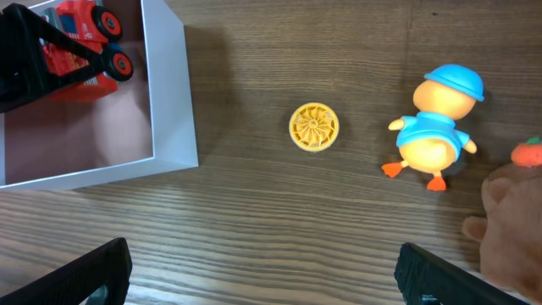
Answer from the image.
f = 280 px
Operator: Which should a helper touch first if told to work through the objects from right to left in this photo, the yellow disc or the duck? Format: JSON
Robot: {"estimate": "the duck"}
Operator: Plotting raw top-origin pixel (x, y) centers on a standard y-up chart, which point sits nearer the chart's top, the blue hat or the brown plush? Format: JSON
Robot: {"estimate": "the brown plush"}
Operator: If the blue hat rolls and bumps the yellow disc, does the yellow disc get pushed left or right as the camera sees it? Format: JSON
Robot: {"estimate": "left"}
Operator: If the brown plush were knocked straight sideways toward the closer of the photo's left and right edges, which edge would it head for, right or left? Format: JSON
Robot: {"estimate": "right"}
